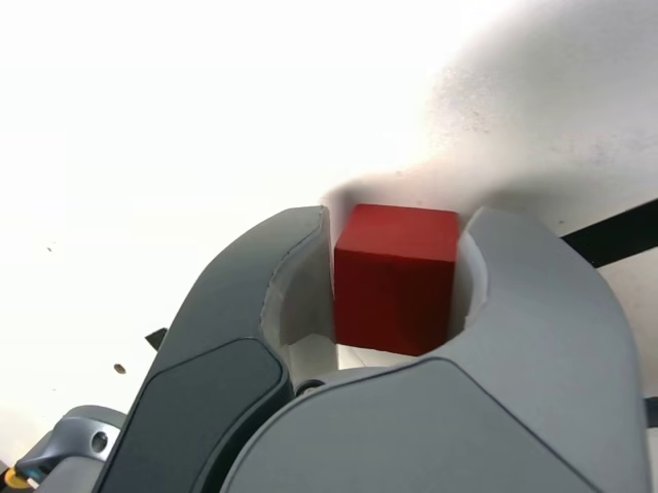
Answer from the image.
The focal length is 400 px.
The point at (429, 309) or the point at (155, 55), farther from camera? point at (155, 55)
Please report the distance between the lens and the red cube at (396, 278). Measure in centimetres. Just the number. 12.2
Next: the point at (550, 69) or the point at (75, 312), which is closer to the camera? point at (550, 69)
